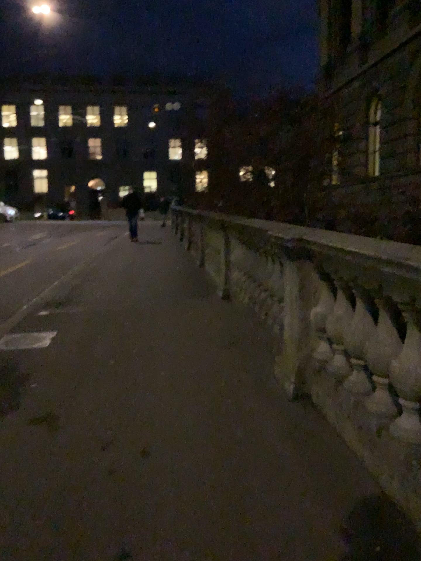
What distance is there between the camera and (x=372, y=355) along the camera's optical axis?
225 centimetres

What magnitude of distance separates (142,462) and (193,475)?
0.29 metres

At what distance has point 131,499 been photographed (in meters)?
2.07

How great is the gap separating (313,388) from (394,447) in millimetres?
943

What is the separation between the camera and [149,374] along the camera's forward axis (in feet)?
11.7

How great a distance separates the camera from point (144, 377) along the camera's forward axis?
354 cm

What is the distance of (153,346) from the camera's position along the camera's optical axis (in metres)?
4.26

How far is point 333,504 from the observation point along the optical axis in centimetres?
197

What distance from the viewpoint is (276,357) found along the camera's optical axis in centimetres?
350

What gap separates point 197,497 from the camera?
81.3 inches

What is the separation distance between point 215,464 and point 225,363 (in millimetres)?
1446

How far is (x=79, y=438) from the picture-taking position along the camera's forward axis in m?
2.65

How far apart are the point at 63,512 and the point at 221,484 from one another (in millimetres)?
694

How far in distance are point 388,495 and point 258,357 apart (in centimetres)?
194

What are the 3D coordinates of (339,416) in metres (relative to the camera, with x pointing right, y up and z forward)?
(0.69, -0.75, 2.49)

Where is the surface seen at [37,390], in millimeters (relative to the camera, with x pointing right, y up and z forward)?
(-1238, -832, 3379)

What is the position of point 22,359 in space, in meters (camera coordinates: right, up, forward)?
(-1.62, -0.74, 4.07)
